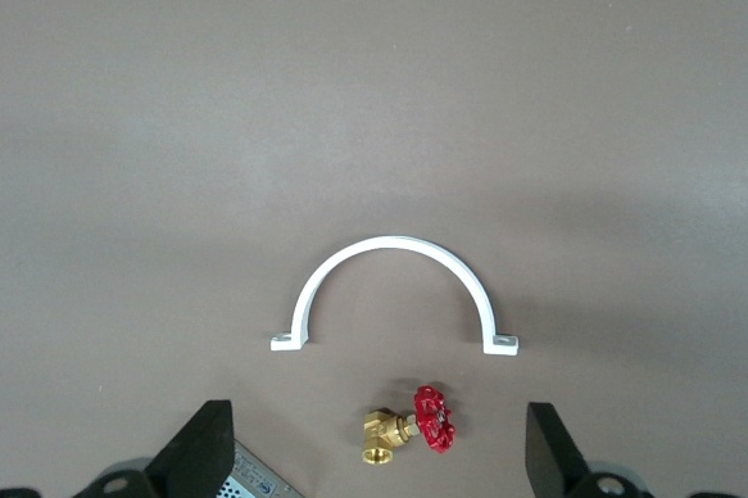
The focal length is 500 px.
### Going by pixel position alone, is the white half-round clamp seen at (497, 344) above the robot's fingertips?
yes

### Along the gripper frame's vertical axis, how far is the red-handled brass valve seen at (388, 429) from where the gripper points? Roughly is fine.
down by 4 in

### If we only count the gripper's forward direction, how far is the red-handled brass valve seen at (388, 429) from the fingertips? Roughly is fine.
about 9 in

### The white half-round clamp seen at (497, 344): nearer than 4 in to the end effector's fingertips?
no

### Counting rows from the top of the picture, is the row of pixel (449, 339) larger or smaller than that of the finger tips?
smaller

